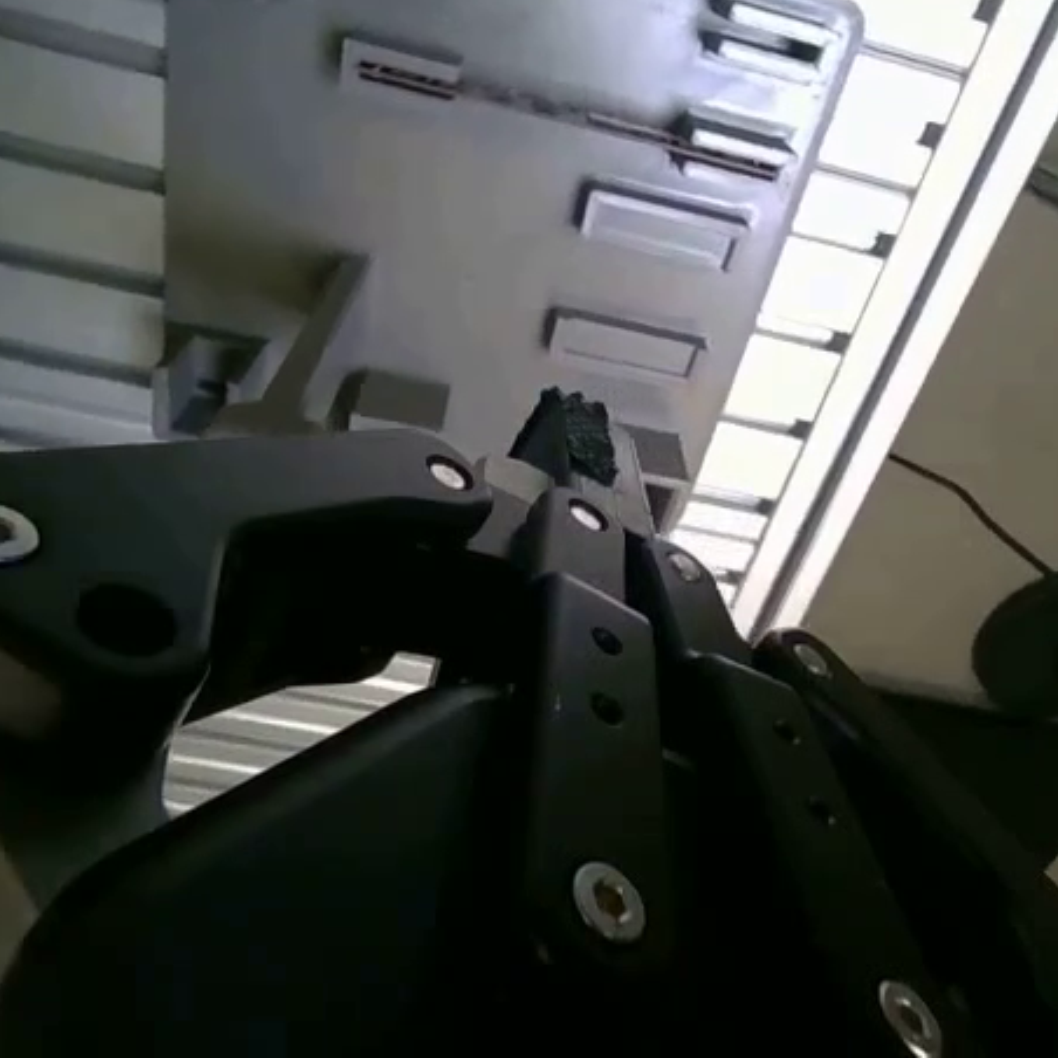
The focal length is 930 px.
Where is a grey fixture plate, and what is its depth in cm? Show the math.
Pixel: (305, 167)
Opposite edges: (166, 179), (795, 205)
Apparent size = √((795 − 166)² + (205 − 179)²) = 630 px
Actual size ≈ 21.9 cm
Depth = focal length × actual size / apparent size = 930 × 21.9 / 630 = 32.3 cm
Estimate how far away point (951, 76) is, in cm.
30.9
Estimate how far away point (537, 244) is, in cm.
33.0
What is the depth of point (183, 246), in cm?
33.3
